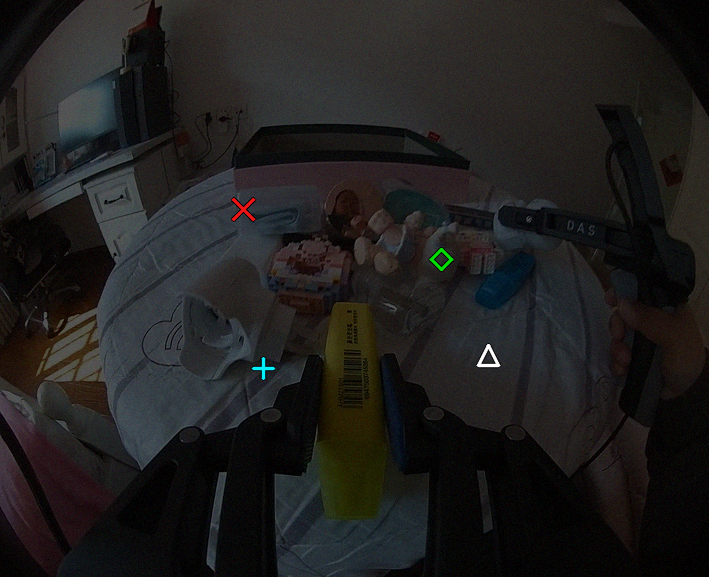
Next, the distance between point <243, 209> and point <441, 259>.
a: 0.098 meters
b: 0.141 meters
b: 0.141 meters
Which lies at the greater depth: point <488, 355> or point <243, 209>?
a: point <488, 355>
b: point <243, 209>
b: point <243, 209>
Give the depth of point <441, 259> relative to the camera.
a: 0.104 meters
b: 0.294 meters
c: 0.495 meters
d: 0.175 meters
d: 0.175 meters
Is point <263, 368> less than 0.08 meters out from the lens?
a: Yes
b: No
b: No
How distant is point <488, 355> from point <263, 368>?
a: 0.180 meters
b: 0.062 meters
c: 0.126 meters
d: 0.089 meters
c: 0.126 meters
